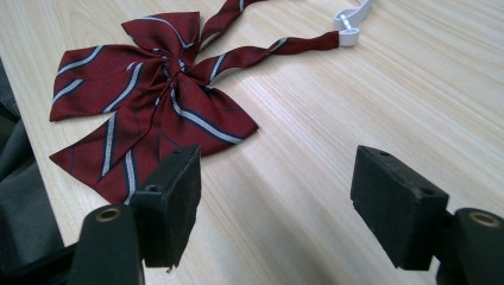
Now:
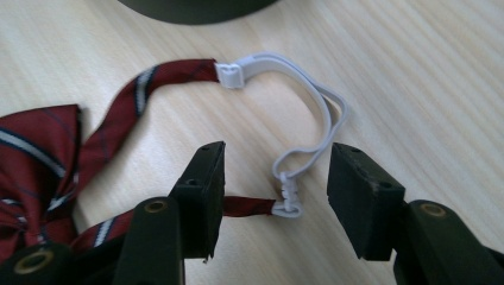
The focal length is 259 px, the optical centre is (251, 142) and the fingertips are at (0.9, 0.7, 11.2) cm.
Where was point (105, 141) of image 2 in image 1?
[220, 19]
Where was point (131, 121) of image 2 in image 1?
[235, 14]
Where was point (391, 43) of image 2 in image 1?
out of view
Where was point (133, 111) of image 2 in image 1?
[237, 7]
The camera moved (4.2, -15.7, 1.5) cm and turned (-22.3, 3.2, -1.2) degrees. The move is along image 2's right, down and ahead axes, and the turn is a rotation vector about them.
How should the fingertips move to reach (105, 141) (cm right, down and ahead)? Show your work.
In image 1: (220, 19)
Lens distortion: small
With the camera's turn undone = (220, 19) rotated by (22.3, -3.2, 1.2) degrees = (196, -146)
Disparity in y = -146 - 141 = -287 px
Pixels from centre = -146 - 142 = -288 px
Depth = (focal length * move down - pixels from centre * move ahead) / disparity = (259 * (-15.7) - (-288) * 1.5) / (-287) = (-4066.3 - (-432)) / (-287) = -3634.3 / (-287) = 12.7 cm
Right of the camera = (x - centre x) * depth / focal length = (105 - 251) * 12.7 / 259 = -7.2 cm
Down from the camera = (y - centre y) * depth / focal length = (141 - 142) * 12.7 / 259 = 0.0 cm
Offset = (right, down, depth) - fingertips = (-7.2, 0.0, 12.7) - (0.9, 0.7, 11.2) = (-8.1, -0.7, 1.5) cm
Between the fingers? no
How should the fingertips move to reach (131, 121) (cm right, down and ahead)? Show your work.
In image 1: (235, 14)
Lens distortion: small
With the camera's turn undone = (235, 14) rotated by (22.3, -3.2, 1.2) degrees = (217, -154)
Disparity in y = -154 - 121 = -275 px
Pixels from centre = -154 - 142 = -296 px
Depth = (focal length * move down - pixels from centre * move ahead) / disparity = (259 * (-15.7) - (-296) * 1.5) / (-275) = (-4066.3 - (-444)) / (-275) = -3622.3 / (-275) = 13.2 cm
Right of the camera = (x - centre x) * depth / focal length = (131 - 251) * 13.2 / 259 = -6.1 cm
Down from the camera = (y - centre y) * depth / focal length = (121 - 142) * 13.2 / 259 = -1.1 cm
Offset = (right, down, depth) - fingertips = (-6.1, -1.1, 13.2) - (0.9, 0.7, 11.2) = (-7.0, -1.8, 2.0) cm
Between the fingers? no
